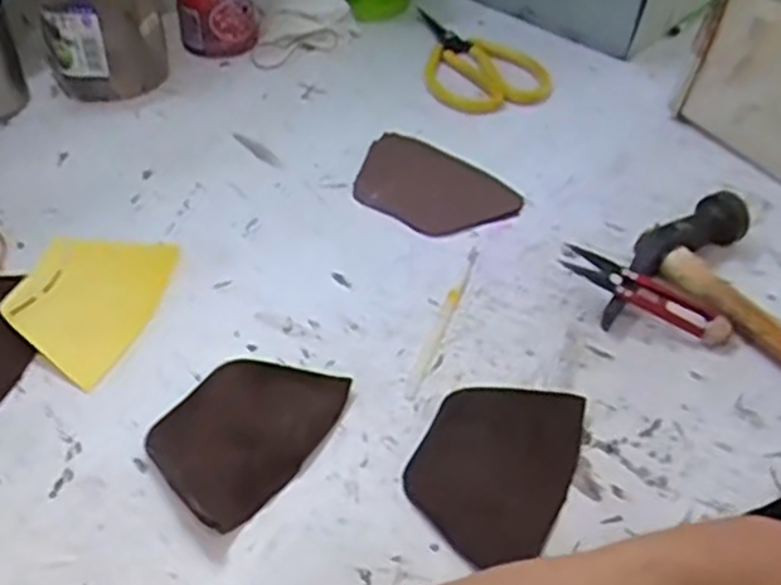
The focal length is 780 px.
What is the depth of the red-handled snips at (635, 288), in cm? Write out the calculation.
Opposite edges: (561, 259), (729, 338)
True span ≈ 10.9 cm
Span in the image = √((729 − 561)² + (338 − 259)²) = 186 px
Distance = focal length × true span / span in the image = 780 × 10.9 / 186 = 45.7 cm
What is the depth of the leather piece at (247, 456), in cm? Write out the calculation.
Opposite edges: (196, 516), (348, 377)
True span ≈ 10.3 cm
Span in the image = √((348 − 196)² + (516 − 377)²) = 206 px
Distance = focal length × true span / span in the image = 780 × 10.3 / 206 = 39.0 cm
